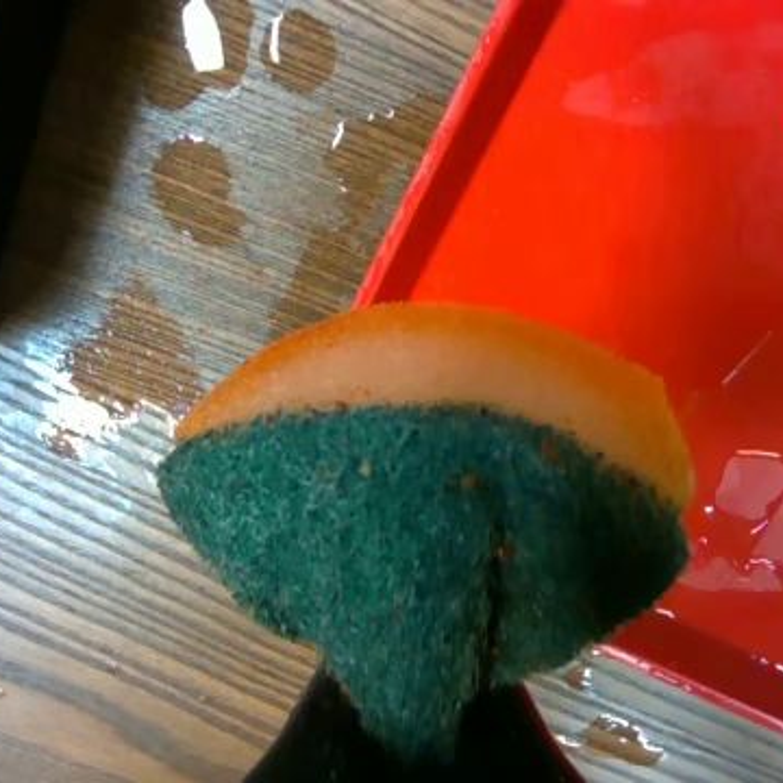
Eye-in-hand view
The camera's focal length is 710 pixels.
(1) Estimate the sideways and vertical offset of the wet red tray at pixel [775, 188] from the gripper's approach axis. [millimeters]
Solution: right 91 mm / up 40 mm
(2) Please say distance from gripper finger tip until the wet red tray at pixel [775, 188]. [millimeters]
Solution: 151 mm
